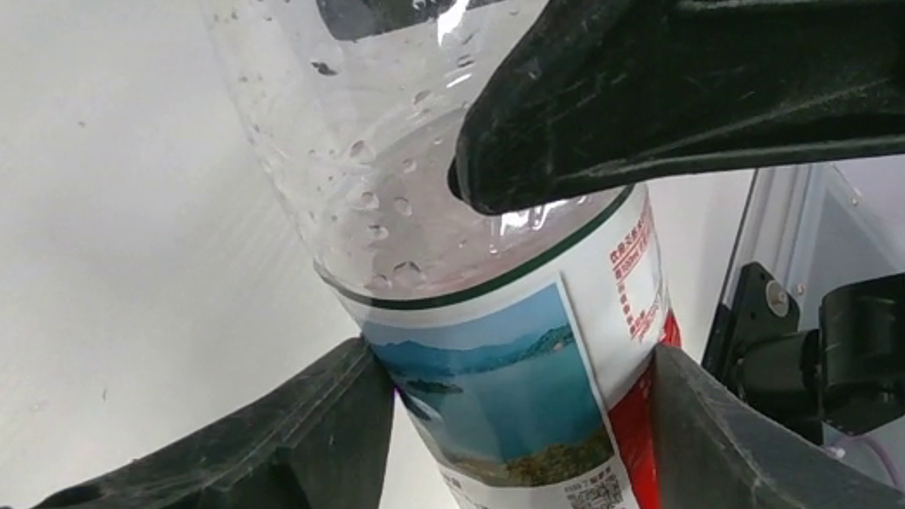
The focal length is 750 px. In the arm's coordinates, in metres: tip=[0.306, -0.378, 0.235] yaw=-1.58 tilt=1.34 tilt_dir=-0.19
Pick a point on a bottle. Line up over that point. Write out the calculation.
Bottle: at (535, 315)
Where the gripper would land: (519, 355)
Gap right in the image ≈ -0.017 m, ignoring height (the point only appears right of the landing spot because of the viewpoint)
Gap up in the image ≈ -0.003 m
Image right, in the arm's axes = (cos(yaw), sin(yaw)) = (cos(-1.58), sin(-1.58)) = (-0.009, -1.000)
Image up, in the arm's axes = (-sin(yaw), cos(yaw)) = (1.000, -0.009)
Move = gap right × image right + gap up × image up = -0.017 × (-0.009, -1.000) + (-0.003) × (1.000, -0.009) = (-0.003, 0.017) m
Goal = tip + move = (0.306, -0.378) + (-0.003, 0.017) = (0.303, -0.361) m
Distance to move = √((-0.003)² + 0.017²) = 0.017 m
Lined up to begin with (within 0.02 m)? 0.017 < 0.02, so yes
